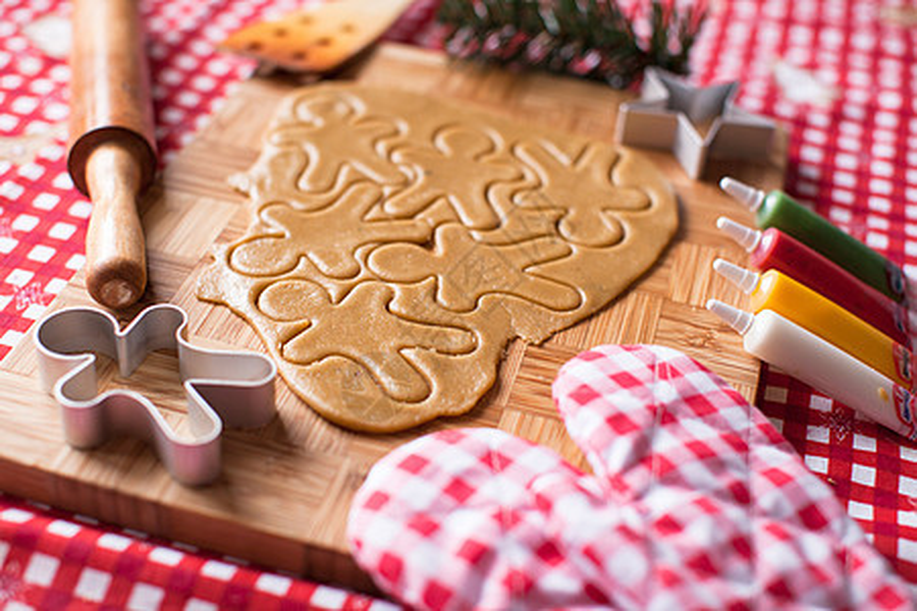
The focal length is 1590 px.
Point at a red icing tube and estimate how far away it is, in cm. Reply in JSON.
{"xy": [822, 278], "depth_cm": 70.4}
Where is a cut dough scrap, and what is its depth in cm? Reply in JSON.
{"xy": [426, 247], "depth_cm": 72.7}
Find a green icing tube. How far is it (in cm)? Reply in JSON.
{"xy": [820, 237], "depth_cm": 73.3}
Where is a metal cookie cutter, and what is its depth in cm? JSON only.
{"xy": [135, 412], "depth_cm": 61.5}
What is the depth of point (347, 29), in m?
0.890
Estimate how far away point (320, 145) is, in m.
0.783
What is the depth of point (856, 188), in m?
0.836
